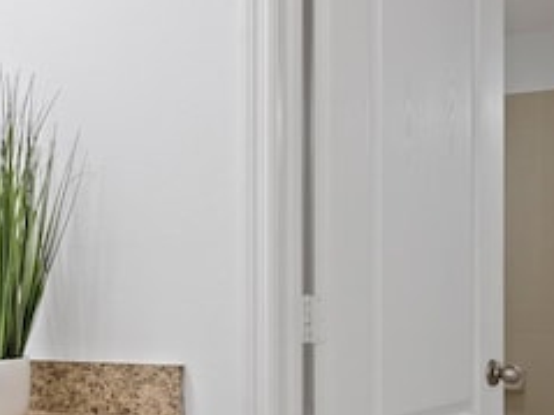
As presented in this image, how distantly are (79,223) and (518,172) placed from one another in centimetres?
317

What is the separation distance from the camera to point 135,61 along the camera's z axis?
62.1 inches

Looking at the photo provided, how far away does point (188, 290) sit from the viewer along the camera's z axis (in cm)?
148

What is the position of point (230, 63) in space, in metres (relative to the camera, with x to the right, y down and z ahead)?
(-0.09, -0.26, 1.50)

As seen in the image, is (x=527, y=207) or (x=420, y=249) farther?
(x=527, y=207)

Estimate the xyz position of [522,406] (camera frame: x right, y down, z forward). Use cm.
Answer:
(129, 105, 409)

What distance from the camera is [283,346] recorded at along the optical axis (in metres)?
1.43

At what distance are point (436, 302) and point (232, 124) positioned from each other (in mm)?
639

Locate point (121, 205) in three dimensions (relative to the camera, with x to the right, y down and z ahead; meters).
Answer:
(-0.31, 0.00, 1.56)

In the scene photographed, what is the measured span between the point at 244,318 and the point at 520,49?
3379 mm

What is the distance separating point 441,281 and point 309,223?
1.31 feet

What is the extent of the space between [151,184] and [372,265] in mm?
471

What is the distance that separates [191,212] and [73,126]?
329 millimetres

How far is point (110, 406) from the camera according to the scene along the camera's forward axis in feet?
4.94

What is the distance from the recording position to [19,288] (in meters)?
1.43

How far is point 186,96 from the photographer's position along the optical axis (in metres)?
1.53

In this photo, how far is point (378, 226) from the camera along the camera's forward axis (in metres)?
1.63

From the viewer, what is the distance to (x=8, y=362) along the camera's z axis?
1.37 m

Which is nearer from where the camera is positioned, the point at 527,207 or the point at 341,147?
the point at 341,147

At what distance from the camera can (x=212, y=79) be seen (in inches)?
59.5
